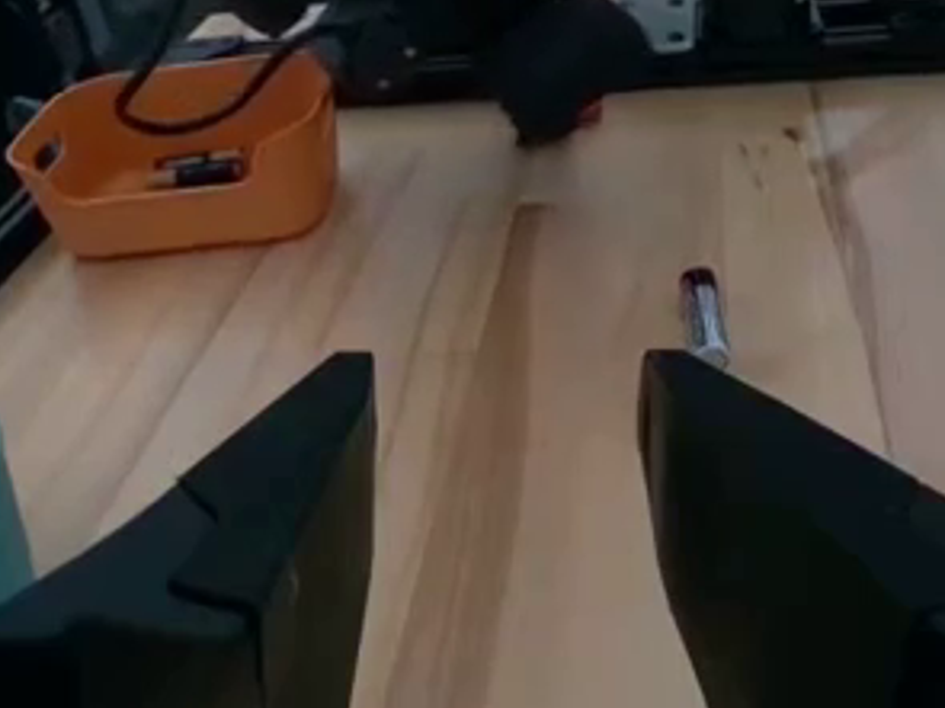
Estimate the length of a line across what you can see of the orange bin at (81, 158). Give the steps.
Physical span ≈ 14.9 cm
Edge pixels: (19, 175), (334, 143)
Apparent span = √((334 - 19)² + (175 - 143)²) = 317 px
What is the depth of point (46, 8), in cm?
232.7
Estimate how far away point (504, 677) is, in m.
0.279
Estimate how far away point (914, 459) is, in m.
0.316
